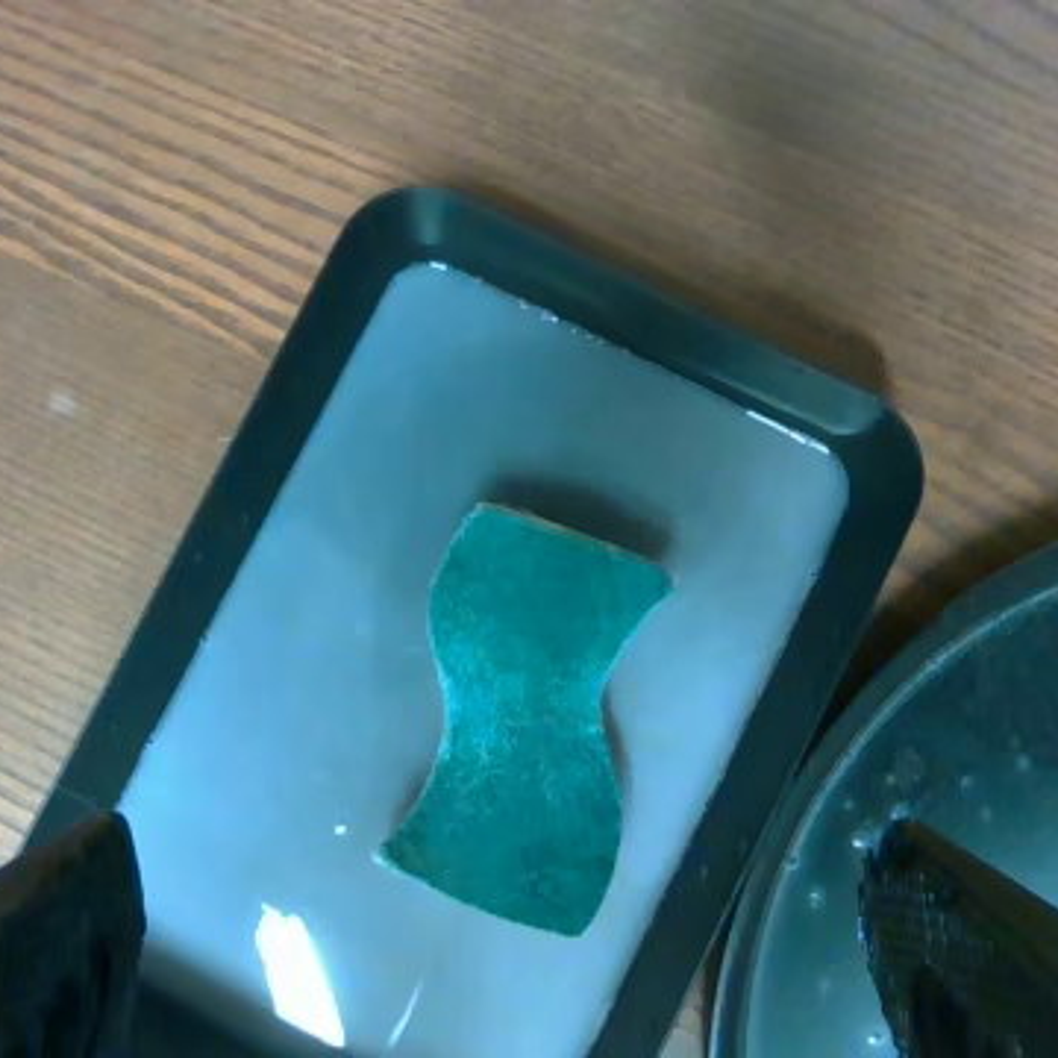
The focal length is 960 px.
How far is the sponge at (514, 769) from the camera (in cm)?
27.5
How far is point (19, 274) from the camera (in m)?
0.326
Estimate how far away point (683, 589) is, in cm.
31.0
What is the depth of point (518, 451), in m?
0.315
